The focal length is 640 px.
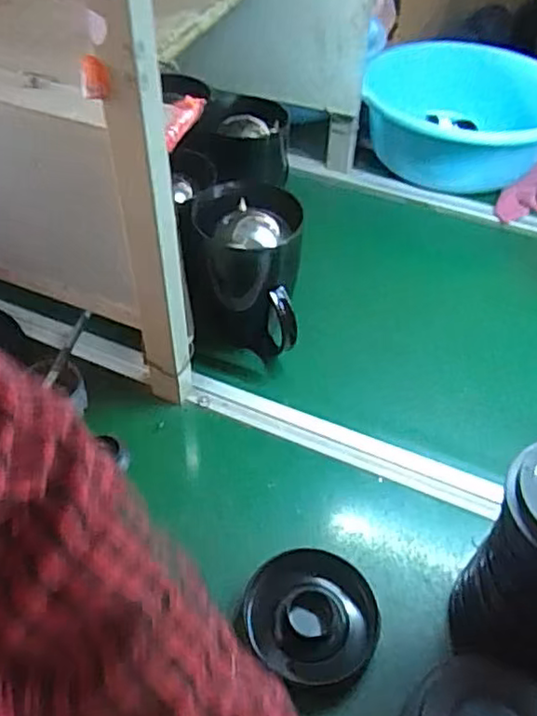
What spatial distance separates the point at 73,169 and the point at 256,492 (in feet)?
1.274

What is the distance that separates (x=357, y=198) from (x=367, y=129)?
11.4 centimetres

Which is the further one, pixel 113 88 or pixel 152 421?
pixel 152 421

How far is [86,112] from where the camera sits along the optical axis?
586mm

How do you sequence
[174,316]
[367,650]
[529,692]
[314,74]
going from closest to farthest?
[529,692], [367,650], [174,316], [314,74]

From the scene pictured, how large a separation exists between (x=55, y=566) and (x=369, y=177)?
3.238 ft

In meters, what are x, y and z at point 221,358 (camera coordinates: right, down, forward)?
(-0.061, 0.001, 0.843)

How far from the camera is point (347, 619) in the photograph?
1.939 feet

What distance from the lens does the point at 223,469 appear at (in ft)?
2.361

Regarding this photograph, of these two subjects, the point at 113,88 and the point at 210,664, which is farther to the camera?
the point at 113,88

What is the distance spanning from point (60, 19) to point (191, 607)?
26.75 inches

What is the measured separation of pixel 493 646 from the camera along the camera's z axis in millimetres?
516

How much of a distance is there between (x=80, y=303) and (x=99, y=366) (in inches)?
3.44

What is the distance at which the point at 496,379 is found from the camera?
82.5cm

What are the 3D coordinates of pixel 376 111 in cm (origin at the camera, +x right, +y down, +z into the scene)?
(17.4, -39.7, 102.6)

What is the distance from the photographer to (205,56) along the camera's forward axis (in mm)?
990

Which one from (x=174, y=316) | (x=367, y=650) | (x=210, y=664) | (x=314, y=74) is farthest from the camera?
(x=314, y=74)

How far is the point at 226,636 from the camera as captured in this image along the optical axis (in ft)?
0.988

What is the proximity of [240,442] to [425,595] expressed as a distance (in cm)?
25.8

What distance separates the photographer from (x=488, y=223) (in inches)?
41.23

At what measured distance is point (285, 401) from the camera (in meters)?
0.777

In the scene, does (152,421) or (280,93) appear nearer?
(152,421)

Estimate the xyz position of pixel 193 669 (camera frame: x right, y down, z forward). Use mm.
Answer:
(-32, 134, 276)
